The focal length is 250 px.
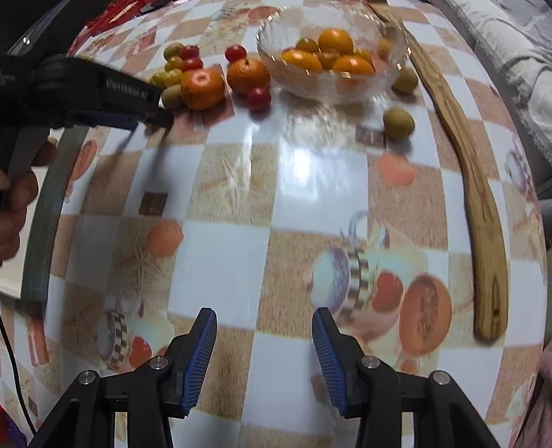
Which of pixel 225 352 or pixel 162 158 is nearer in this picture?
pixel 225 352

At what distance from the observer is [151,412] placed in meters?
0.047

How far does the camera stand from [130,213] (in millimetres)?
186

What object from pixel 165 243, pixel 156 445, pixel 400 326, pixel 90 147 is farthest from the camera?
pixel 90 147

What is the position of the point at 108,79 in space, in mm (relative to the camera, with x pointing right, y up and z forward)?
(-88, 82, 97)

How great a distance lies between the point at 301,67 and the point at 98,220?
21.9cm

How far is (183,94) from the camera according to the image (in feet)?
0.616

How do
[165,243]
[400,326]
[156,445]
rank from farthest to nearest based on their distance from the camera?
[165,243] > [400,326] > [156,445]

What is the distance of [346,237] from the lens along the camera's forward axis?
159 millimetres

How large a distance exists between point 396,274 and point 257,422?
13.4 centimetres

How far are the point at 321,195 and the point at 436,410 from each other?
14.4 cm

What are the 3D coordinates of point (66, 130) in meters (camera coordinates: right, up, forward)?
(-0.235, 0.116, 0.198)

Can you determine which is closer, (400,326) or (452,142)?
(400,326)

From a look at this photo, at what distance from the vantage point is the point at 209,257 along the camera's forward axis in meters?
0.165

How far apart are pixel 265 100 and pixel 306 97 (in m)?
0.033

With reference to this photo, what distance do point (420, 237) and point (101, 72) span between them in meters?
0.221

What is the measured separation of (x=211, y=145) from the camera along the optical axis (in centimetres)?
19.4

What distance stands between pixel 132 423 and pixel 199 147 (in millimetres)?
194

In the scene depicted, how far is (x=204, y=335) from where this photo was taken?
0.307 ft

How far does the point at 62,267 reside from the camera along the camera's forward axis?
18.1 centimetres

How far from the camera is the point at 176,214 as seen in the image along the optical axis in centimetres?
17.9

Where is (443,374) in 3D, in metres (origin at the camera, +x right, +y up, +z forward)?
(0.059, -0.049, 0.060)
